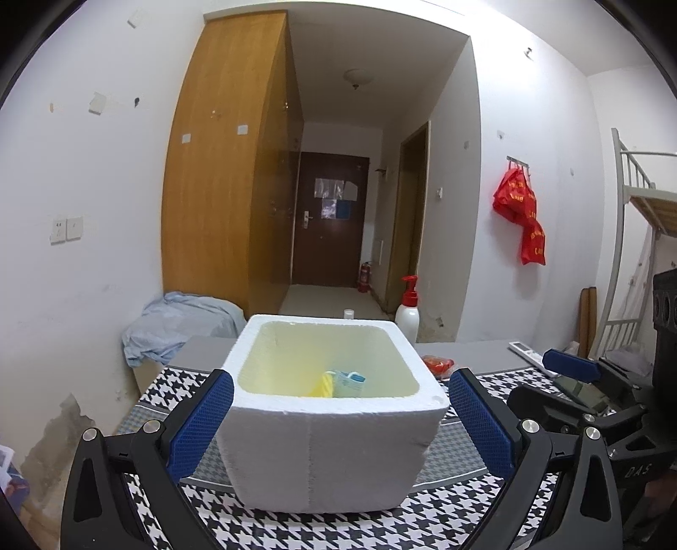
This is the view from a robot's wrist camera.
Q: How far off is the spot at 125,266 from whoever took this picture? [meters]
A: 0.950
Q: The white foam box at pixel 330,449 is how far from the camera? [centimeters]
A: 16.6
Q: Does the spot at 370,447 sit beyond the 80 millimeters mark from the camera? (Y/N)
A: Y
